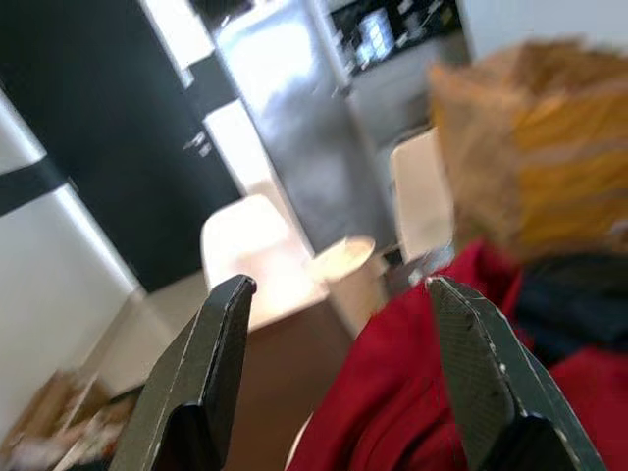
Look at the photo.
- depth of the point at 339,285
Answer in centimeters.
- 54.9cm.
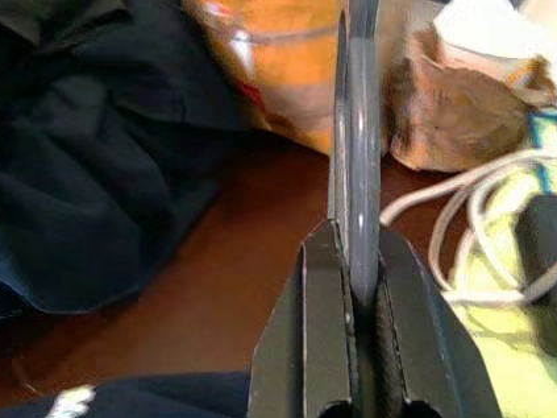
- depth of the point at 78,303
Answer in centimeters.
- 34.1cm.
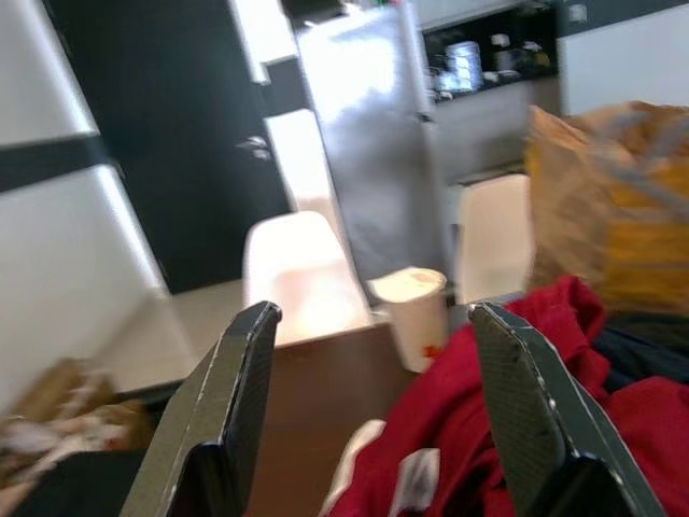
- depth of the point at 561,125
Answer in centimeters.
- 51.1cm.
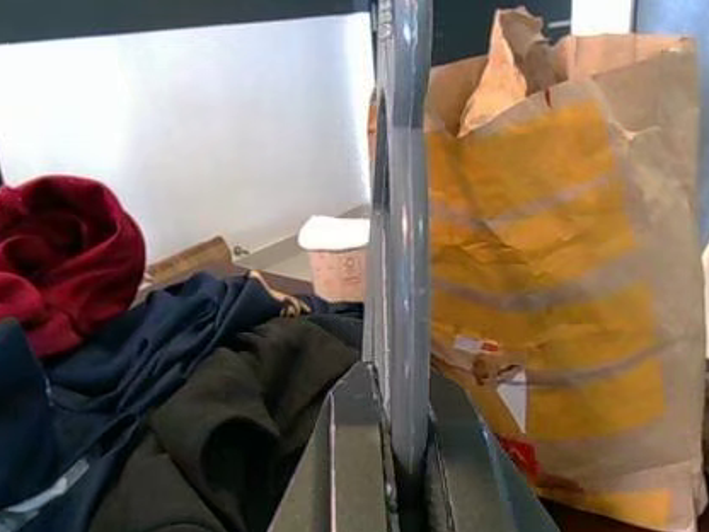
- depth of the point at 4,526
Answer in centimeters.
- 25.5cm.
